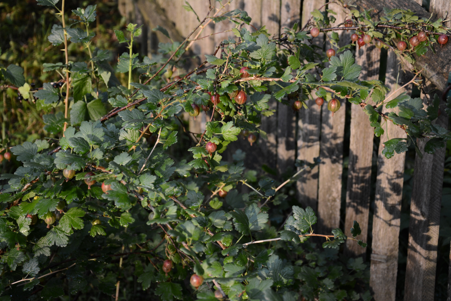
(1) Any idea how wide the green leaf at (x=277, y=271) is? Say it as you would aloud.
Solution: Four centimetres
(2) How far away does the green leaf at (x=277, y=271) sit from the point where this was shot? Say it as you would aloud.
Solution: Sixty-two centimetres
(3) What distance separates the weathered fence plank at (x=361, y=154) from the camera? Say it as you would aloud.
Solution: Ninety-six centimetres
